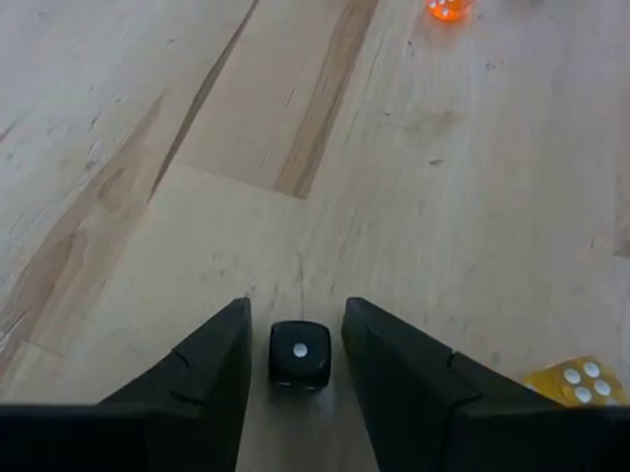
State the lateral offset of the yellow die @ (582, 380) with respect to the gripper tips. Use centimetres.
Right 6.0 cm.
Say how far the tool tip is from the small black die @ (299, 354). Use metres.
About 0.016 m.
